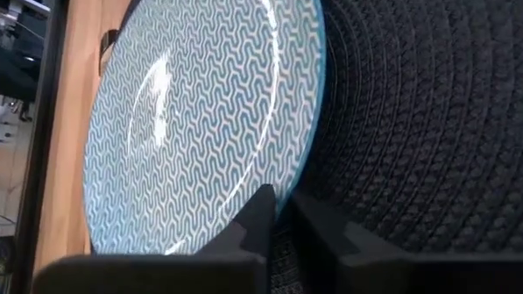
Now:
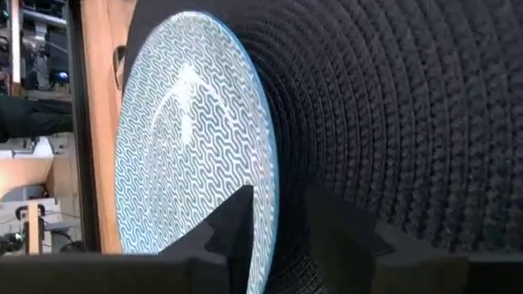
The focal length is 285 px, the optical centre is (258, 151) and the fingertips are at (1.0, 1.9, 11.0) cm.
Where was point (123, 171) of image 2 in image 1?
[91, 167]
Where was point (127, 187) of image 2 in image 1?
[96, 184]
